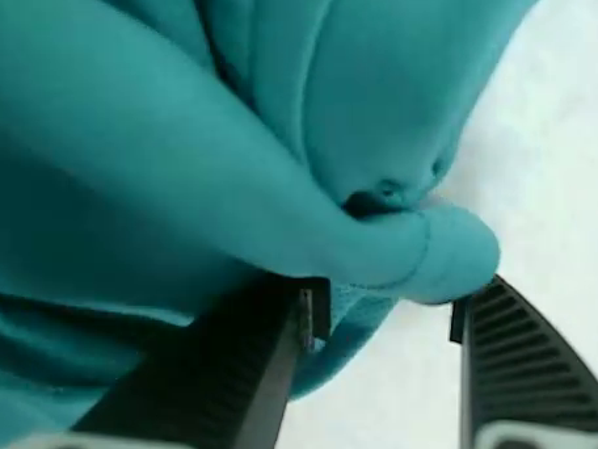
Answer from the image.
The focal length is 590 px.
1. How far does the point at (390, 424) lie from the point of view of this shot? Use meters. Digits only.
0.151
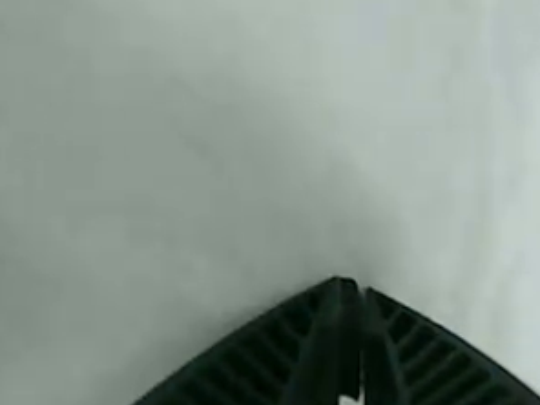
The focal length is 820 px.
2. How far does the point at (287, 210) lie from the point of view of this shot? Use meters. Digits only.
0.118
